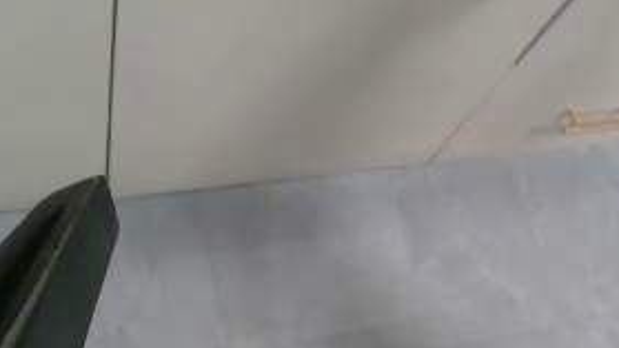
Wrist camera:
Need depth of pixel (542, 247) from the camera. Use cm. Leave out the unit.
103.7
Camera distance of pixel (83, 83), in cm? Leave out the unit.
58.5
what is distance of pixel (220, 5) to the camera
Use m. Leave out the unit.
0.550
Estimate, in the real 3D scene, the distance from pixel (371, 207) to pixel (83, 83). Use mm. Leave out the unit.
484
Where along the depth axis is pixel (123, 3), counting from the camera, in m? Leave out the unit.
0.517
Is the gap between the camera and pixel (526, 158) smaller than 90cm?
No.
